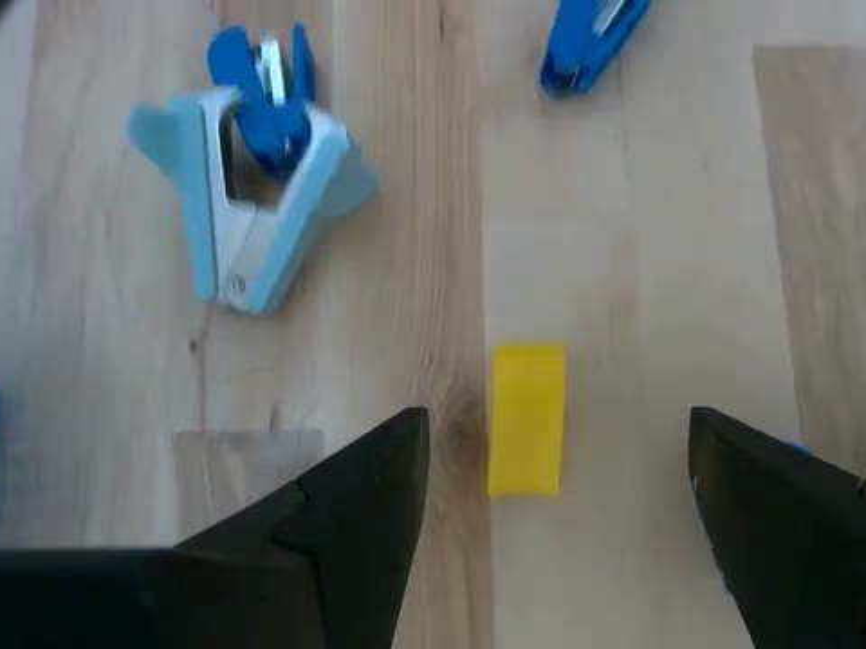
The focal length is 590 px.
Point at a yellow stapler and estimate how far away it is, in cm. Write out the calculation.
Position in the image: (527, 419)
Opposite edges: (525, 494), (530, 342)
Size in the image = √((530 - 525)² + (494 - 342)²) = 152 px
Actual size ≈ 3.7 cm
Distance = focal length × actual size / size in the image = 590 × 3.7 / 152 = 14.4 cm
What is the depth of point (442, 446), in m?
0.16
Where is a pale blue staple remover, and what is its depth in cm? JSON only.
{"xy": [251, 244], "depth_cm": 14.8}
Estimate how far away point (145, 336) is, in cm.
15.7
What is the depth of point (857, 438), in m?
0.16
